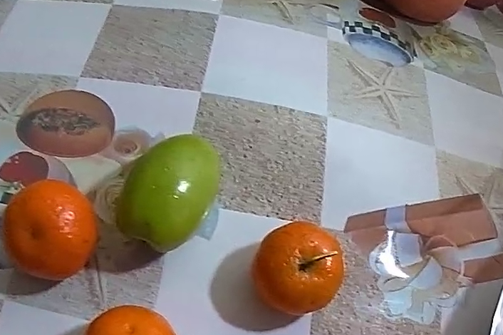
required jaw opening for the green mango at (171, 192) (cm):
3.5
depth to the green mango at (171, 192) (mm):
166
